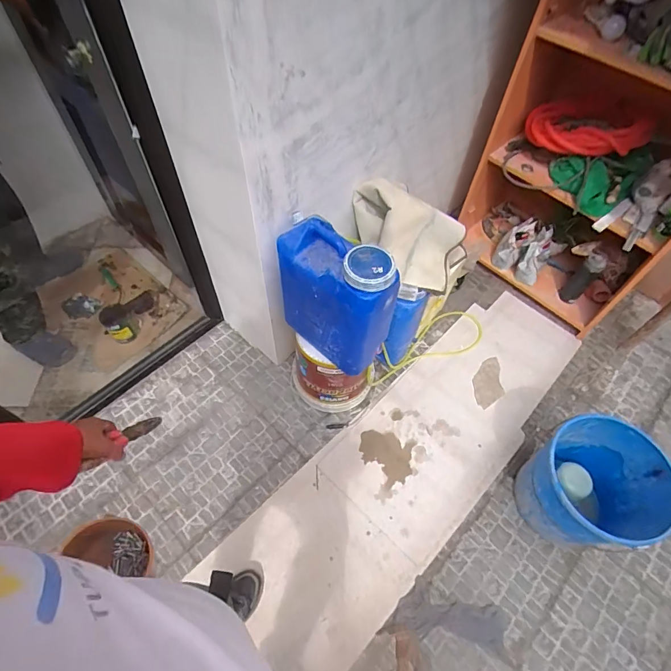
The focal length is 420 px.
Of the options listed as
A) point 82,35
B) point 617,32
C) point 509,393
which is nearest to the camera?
point 82,35

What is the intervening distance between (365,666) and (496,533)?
563mm

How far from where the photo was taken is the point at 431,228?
1279 mm

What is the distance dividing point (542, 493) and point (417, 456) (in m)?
0.413

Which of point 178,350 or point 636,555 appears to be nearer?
point 636,555

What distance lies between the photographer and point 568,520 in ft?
3.797

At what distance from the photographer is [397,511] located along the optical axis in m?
1.393

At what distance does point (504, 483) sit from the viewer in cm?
147.5

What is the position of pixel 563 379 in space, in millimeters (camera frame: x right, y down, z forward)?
(937, 181, 1718)

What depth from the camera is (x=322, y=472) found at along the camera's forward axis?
1.457m

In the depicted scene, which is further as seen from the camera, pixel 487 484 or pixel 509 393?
pixel 509 393

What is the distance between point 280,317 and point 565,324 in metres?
1.280

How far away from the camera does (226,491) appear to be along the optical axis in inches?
55.78

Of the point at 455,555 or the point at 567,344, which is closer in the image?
the point at 455,555

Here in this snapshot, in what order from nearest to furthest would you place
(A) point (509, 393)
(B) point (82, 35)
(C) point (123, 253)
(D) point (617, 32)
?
(B) point (82, 35) < (D) point (617, 32) < (A) point (509, 393) < (C) point (123, 253)

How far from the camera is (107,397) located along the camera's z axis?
62.64 inches

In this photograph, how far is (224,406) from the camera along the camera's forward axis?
5.208ft

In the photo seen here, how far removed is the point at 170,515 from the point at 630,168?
1942mm

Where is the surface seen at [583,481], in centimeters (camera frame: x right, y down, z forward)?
(79.3, 46.9, 133.8)

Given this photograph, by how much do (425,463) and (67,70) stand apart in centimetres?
161.3

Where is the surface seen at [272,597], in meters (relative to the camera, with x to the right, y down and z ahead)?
(-0.189, 0.782, 1.243)

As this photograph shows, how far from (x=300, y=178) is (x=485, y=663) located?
4.708 feet

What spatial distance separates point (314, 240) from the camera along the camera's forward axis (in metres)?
1.056
